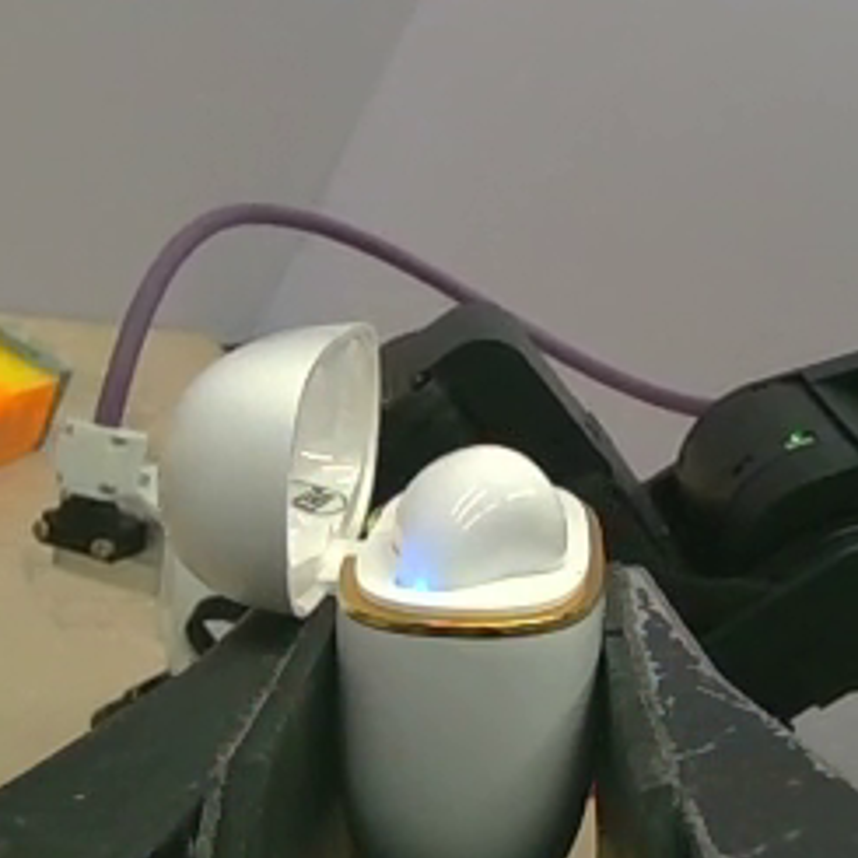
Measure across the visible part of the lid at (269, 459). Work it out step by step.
True size ~ 2.4 cm
Edge pixels: (269, 337), (269, 611)
Size in the image = 611 - 337 = 274 px
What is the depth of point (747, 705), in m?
0.103
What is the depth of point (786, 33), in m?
0.842
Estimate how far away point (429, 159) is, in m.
0.978
